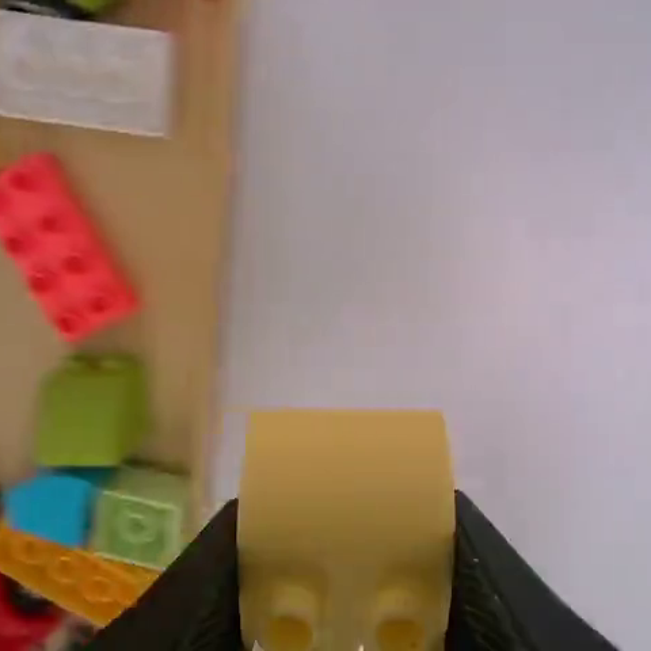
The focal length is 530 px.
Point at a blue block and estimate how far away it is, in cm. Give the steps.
Position in the image: (50, 507)
Edges: (17, 484), (91, 509)
Size in the image = sqrt((91 - 17)**2 + (509 - 484)**2) = 78 px
True size ~ 2.8 cm
Depth = focal length * true size / size in the image = 530 * 2.8 / 78 = 19.0 cm
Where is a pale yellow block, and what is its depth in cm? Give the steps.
Position in the image: (349, 511)
Edges: (239, 530), (453, 530)
Size in the image = 453 - 239 = 214 px
True size ~ 3.2 cm
Depth = focal length * true size / size in the image = 530 * 3.2 / 214 = 7.9 cm
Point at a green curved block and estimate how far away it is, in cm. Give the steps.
Position in the image: (92, 410)
Edges: (92, 357), (92, 465)
Size in the image = 465 - 357 = 108 px
True size ~ 4.2 cm
Depth = focal length * true size / size in the image = 530 * 4.2 / 108 = 20.6 cm
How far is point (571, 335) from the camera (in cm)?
19.4
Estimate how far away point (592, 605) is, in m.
0.23
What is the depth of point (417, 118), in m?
0.18
